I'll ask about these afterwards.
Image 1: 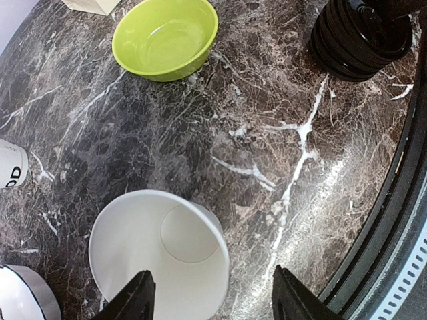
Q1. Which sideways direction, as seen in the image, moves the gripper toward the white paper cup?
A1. left

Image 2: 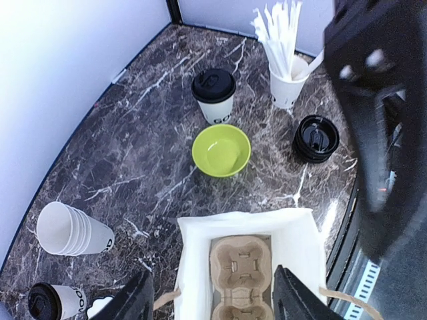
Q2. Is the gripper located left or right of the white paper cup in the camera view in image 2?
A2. left

